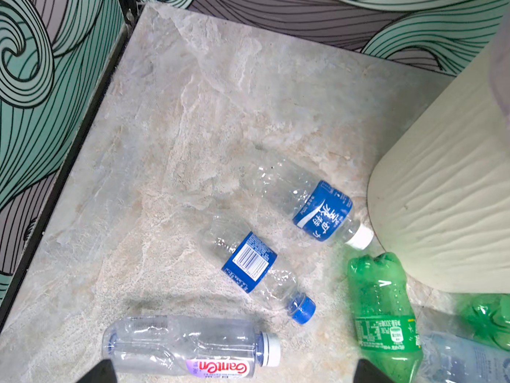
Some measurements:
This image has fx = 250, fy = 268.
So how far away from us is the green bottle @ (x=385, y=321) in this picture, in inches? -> Around 10.4 in.
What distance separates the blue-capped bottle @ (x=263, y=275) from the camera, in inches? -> Around 10.6 in.
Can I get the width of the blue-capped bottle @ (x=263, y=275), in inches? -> Around 2.1 in.
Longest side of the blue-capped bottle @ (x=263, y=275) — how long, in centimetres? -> Around 17.3 cm.
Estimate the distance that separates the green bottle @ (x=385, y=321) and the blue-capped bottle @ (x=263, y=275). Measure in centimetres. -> Around 13.8 cm.
